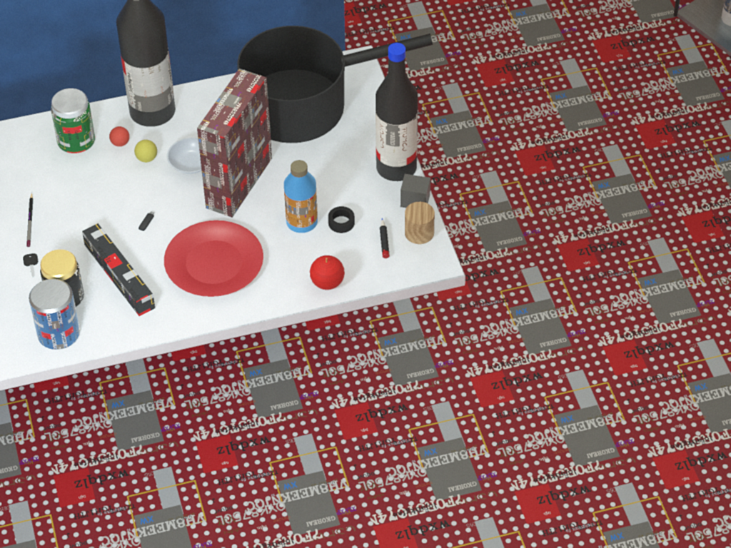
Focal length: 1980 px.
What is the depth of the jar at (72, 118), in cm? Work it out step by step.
Real size ≈ 11.9 cm
Edges: (67, 89), (78, 152)
Apparent size = sqrt((78 - 67)^2 + (152 - 89)^2) = 64 px
Distance = focal length * real size / apparent size = 1980 * 11.9 / 64 = 368.2 cm
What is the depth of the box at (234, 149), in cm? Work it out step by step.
Real size ≈ 23.8 cm
Edges: (230, 81), (239, 207)
Apparent size = sqrt((239 - 230)^2 + (207 - 81)^2) = 126 px
Distance = focal length * real size / apparent size = 1980 * 23.8 / 126 = 374.0 cm
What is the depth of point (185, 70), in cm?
413.9
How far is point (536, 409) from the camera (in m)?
4.296
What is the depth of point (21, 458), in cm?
422.9
